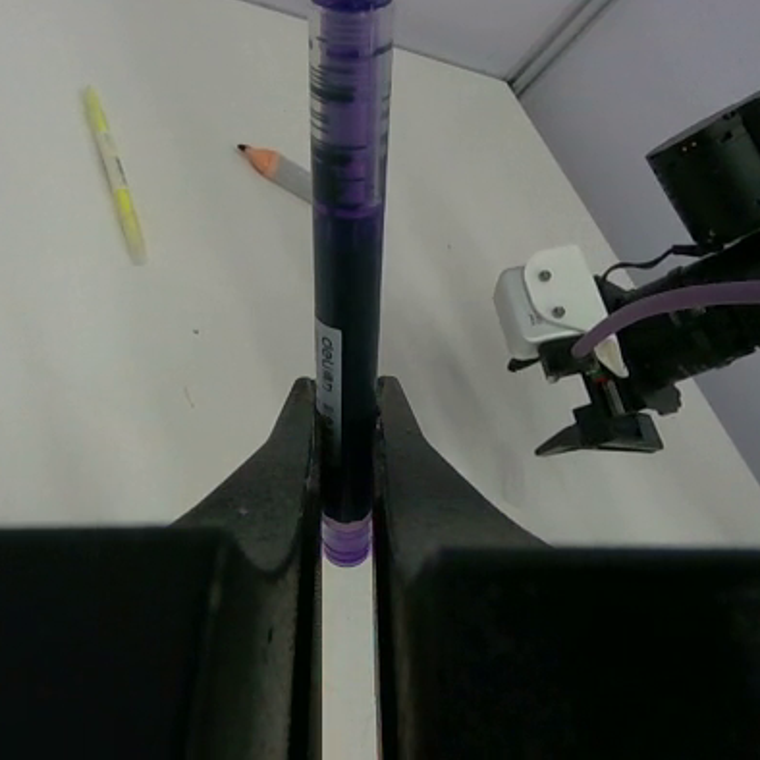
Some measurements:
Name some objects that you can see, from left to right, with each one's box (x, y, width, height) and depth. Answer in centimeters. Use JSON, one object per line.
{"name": "yellow highlighter", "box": [83, 87, 64, 177], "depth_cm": 49.1}
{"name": "gray pencil", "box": [237, 145, 75, 59], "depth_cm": 57.3}

